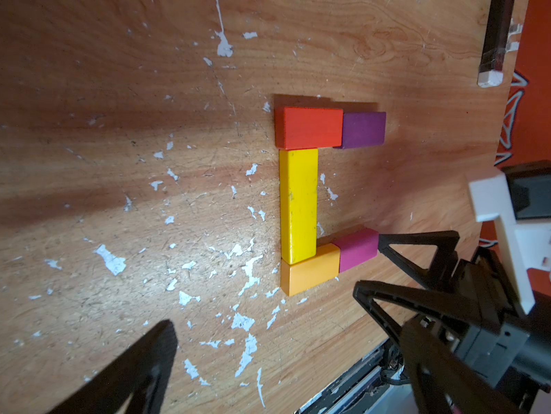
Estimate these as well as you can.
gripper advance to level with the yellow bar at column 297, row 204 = 10.6 cm
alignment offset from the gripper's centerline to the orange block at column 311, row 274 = right by 2.3 cm and down by 6.5 cm
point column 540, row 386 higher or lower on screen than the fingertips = lower
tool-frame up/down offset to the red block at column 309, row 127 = up by 5.5 cm
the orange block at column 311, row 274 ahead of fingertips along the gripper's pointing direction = 10.0 cm
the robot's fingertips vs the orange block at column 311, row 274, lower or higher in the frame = lower
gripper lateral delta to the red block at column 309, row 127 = right by 1.7 cm
